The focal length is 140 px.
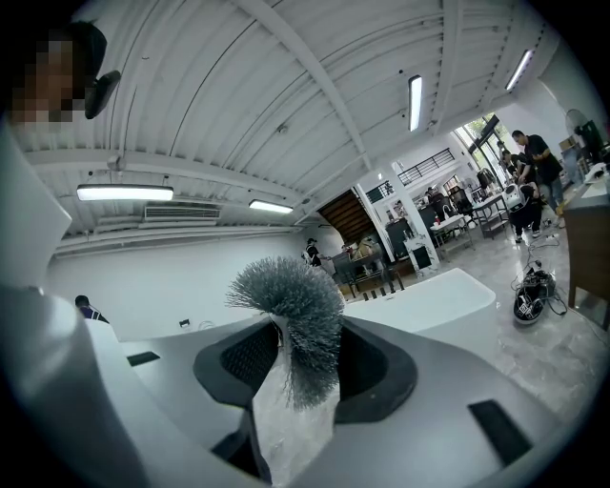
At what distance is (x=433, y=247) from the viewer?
2426mm

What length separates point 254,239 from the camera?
3.63 metres

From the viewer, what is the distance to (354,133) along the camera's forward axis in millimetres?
1874

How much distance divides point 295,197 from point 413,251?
273.8cm

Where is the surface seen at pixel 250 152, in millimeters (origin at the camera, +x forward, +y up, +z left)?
(1715, 1249, 766)

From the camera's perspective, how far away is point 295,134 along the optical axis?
68.88 inches

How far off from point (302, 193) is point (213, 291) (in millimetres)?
2863

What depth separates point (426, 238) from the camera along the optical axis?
94.14 inches

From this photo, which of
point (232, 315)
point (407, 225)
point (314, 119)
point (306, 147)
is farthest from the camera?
point (407, 225)

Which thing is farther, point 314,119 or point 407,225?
point 407,225

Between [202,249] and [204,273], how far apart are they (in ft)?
1.58

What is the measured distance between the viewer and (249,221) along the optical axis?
3.41 metres

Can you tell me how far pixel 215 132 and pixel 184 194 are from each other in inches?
42.94

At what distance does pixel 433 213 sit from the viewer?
272.9 cm

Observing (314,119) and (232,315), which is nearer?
(314,119)

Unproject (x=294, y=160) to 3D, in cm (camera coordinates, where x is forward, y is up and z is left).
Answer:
(225.6, 142.3, 18.8)

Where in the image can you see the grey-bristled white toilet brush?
(291, 306)

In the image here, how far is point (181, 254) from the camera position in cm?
215.8
